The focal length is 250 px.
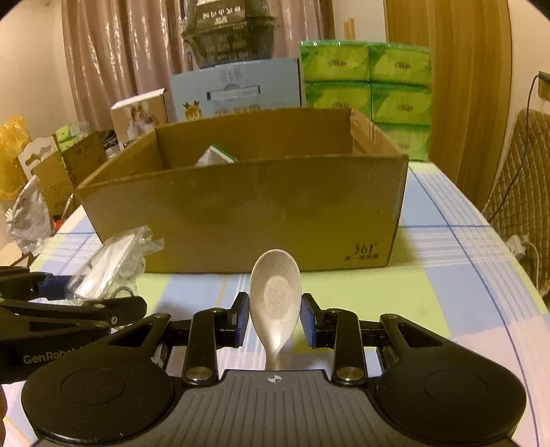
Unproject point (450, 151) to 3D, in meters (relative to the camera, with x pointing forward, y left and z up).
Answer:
(0.662, -0.584, 0.281)

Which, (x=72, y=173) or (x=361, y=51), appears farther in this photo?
(x=72, y=173)

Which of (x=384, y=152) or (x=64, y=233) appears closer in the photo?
(x=384, y=152)

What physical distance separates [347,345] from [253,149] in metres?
0.37

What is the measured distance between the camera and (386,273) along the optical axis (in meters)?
0.25

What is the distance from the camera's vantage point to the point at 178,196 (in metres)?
0.22

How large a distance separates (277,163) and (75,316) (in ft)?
0.56

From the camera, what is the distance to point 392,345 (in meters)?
0.07

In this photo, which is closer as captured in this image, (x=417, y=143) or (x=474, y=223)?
(x=474, y=223)

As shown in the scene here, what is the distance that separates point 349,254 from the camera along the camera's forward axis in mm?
248

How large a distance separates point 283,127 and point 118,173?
24.9cm

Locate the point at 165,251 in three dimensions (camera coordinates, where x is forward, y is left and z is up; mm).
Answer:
(259, 116, -16)

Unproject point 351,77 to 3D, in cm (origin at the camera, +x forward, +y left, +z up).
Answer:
(40.0, -14.7, 30.0)

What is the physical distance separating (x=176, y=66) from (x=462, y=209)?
5.049 ft

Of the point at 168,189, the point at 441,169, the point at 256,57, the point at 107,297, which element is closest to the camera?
the point at 107,297

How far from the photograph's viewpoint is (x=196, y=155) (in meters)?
0.40

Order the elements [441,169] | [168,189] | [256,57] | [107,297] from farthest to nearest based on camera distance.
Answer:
1. [441,169]
2. [256,57]
3. [168,189]
4. [107,297]

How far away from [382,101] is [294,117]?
7.96 inches

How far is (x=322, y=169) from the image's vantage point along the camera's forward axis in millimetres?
192

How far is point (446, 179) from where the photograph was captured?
40.9 cm

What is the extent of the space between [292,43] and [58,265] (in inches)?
56.98

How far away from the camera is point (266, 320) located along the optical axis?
0.416 feet

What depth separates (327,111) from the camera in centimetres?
34.8
